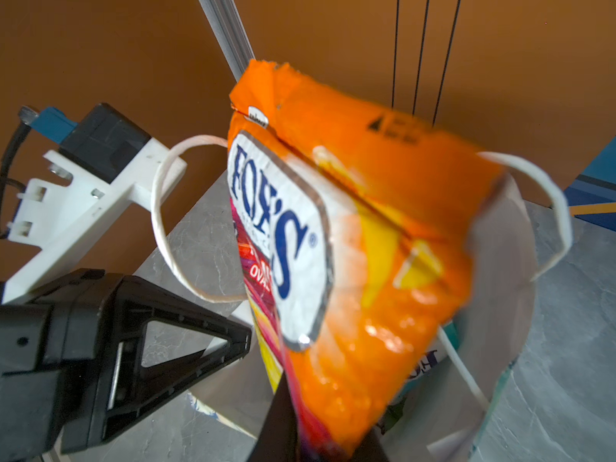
How far is point (293, 171) from me, looking through this camera?
(A) 7.4 centimeters (B) 2.6 centimeters (C) 4.4 centimeters (D) 12.3 centimeters
Answer: (A)
Does point (216, 56) or point (139, 47) sit farther from the camera?
(A) point (216, 56) (B) point (139, 47)
Answer: (A)
Depth of point (445, 46) from the viewer?
(A) 32.2 centimeters (B) 64.5 centimeters
Answer: (A)
How far does point (567, 395) lie from the point of view of this shot?
(A) 98.2 centimeters (B) 30.1 centimeters (C) 177.4 centimeters (D) 54.4 centimeters
Answer: (B)
Find out if point (80, 398) is farther than 6 centimeters from the camera
(A) No (B) Yes
Answer: (B)
Depth reading at point (331, 416)?
(A) 0.8 centimeters (B) 1.6 centimeters (C) 6.2 centimeters (D) 3.2 centimeters
Answer: (C)
